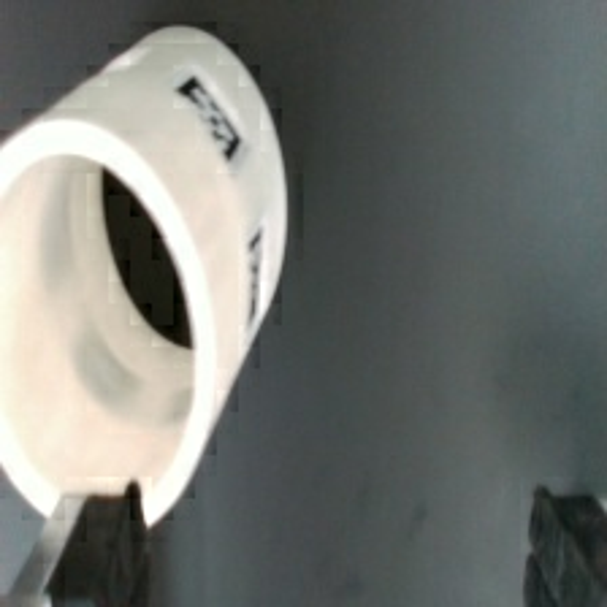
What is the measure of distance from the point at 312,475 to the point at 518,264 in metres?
0.118

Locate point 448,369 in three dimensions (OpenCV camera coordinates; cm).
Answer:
(7.1, 2.0, 21.6)

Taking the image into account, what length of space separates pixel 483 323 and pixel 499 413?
2.9 cm

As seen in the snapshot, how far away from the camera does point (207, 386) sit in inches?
4.22

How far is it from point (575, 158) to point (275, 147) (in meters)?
0.139

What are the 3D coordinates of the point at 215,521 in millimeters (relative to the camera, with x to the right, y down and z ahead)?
(-49, 67, 229)

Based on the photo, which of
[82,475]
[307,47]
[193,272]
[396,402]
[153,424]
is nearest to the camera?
[193,272]

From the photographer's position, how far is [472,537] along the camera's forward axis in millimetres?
231

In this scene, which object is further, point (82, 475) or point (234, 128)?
point (234, 128)

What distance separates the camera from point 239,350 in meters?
0.136

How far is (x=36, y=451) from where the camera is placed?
12.2 centimetres

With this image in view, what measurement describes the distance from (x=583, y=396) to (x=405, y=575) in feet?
0.346

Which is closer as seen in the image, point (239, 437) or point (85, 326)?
point (85, 326)

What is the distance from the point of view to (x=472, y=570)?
0.767 ft

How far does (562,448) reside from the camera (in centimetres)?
22.3

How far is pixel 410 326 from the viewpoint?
0.212m

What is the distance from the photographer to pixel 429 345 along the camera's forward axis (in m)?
0.214

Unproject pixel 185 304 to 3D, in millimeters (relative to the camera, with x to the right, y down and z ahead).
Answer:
(-60, 2, 209)

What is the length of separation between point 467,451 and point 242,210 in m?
0.147

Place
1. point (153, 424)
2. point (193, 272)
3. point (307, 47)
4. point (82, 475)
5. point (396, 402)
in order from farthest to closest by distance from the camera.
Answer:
point (396, 402) > point (307, 47) > point (153, 424) > point (82, 475) > point (193, 272)

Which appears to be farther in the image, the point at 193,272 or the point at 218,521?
the point at 218,521

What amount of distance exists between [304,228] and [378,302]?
4.1 centimetres

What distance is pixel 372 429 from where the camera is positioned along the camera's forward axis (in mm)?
221
